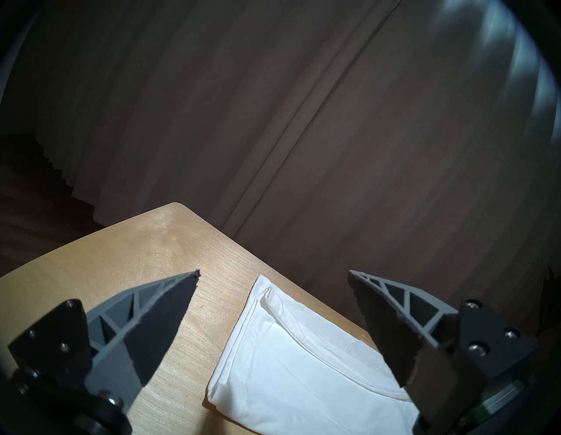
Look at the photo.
depth at the point at (x=146, y=235) ... 31 cm
the point at (x=388, y=90) distance from lens ... 77 cm
the point at (x=450, y=56) depth value ... 69 cm
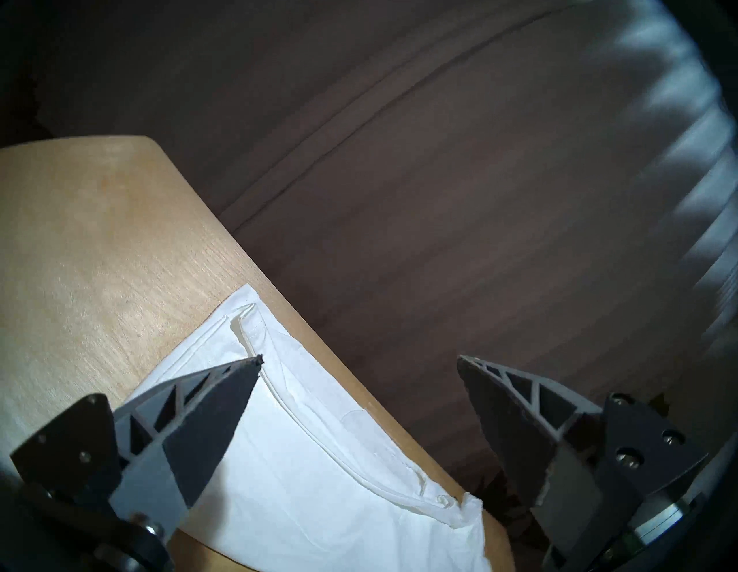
depth at the point at (x=355, y=358) ... 107 cm
the point at (x=562, y=266) distance from lens ... 90 cm
the point at (x=386, y=242) depth value ... 89 cm
